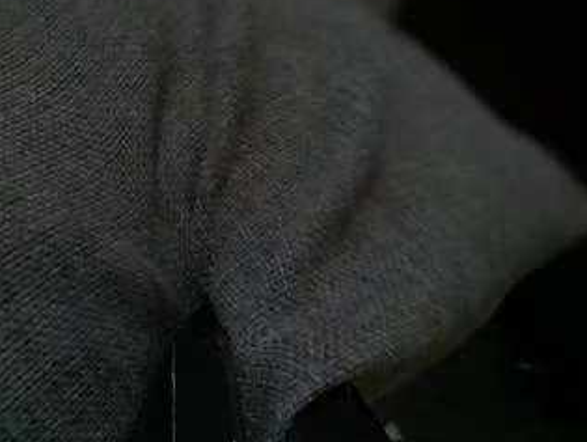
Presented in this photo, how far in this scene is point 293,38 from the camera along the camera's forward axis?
5.37 inches

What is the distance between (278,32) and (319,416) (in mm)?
76

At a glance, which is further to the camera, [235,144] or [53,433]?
[235,144]

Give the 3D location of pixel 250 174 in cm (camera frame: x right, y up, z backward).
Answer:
(-0.7, 0.7, -11.1)

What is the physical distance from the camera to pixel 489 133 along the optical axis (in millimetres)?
149

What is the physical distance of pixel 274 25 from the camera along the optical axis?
5.38 inches

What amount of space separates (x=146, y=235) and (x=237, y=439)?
0.104ft

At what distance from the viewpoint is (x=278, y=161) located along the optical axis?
0.114 meters

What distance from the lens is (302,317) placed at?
9.4 centimetres

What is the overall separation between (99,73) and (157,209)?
0.023 metres

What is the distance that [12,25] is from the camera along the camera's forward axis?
0.106 m

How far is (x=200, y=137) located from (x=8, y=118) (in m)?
0.029

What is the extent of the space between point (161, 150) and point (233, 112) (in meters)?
0.015

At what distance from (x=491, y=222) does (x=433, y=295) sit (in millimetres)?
28

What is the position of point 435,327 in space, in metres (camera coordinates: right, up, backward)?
(0.018, -0.014, -0.100)

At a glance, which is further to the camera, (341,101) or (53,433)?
(341,101)

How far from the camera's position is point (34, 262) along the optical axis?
0.086 metres

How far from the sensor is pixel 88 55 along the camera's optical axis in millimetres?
110

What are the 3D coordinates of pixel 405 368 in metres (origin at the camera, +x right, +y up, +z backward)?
(0.013, -0.018, -0.095)

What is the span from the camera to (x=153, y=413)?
82mm

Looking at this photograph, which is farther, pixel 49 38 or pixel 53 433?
pixel 49 38
